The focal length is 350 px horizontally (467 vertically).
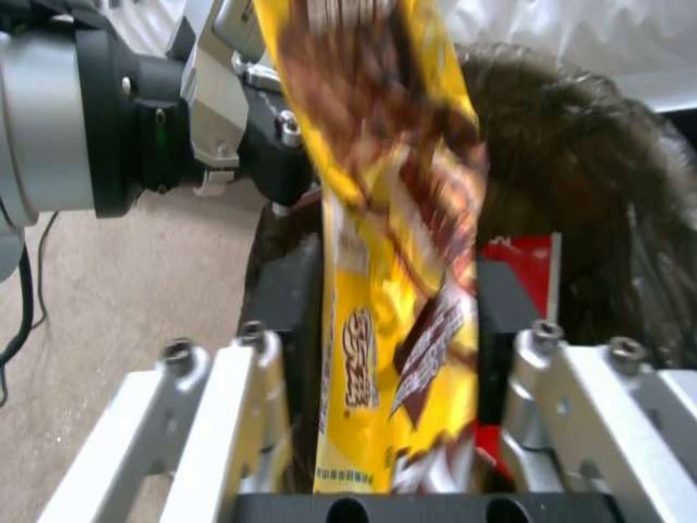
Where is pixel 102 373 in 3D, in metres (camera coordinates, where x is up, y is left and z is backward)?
(-0.181, 0.517, -0.734)

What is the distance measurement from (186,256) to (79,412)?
0.33 meters

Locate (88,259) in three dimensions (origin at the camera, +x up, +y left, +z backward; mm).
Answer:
(-4, 705, -945)

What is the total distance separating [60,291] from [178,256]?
312 mm

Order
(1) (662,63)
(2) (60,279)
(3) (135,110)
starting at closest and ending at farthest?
(3) (135,110) < (1) (662,63) < (2) (60,279)

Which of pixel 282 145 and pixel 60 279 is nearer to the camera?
pixel 282 145

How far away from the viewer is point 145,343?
761mm

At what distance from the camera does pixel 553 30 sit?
1.232 feet

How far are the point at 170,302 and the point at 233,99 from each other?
0.73 meters

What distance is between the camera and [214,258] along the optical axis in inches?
34.13

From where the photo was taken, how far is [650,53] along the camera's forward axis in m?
0.34

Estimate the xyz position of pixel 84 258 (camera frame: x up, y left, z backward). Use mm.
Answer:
(-3, 720, -952)

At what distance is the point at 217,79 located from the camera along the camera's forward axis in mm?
182

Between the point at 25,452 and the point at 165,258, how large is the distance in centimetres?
38.8

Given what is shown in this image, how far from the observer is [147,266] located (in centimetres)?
89.5

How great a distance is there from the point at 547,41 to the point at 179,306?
777 millimetres

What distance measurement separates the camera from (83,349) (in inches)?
30.63

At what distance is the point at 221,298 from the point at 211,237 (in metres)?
0.17

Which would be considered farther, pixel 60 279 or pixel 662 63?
pixel 60 279

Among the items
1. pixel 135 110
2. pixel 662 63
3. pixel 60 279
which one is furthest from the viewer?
pixel 60 279

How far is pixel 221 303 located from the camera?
30.88 inches

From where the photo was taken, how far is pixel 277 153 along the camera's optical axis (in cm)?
19.2
